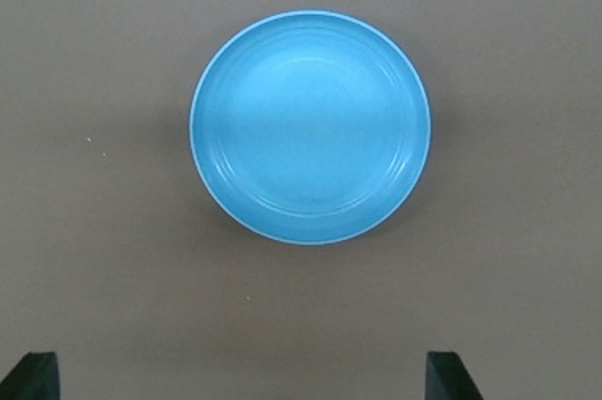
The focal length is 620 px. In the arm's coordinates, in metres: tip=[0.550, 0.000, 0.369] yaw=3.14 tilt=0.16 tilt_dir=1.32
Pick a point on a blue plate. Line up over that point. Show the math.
Blue plate: at (308, 112)
Spot straight below the gripper: (288, 98)
Gap right in the picture ≈ 0.017 m
Gap up in the picture ≈ -0.012 m
Picture right, in the arm's axes = (cos(yaw), sin(yaw)) = (cos(3.14), sin(3.14)) = (-1.000, 0.002)
Picture up, in the arm's axes = (-sin(yaw), cos(yaw)) = (-0.002, -1.000)
Move = gap right * picture right + gap up * picture up = 0.017 * (-1.000, 0.002) + (-0.012) * (-0.002, -1.000) = (-0.017, 0.012) m
New position = tip + move = (0.550, 0.000) + (-0.017, 0.012) = (0.533, 0.012) m
Length of the move = sqrt((-0.017)^2 + 0.012^2) = 0.021 m
Lined up before moving (within 0.02 m)? 0.021 >= 0.02, so no
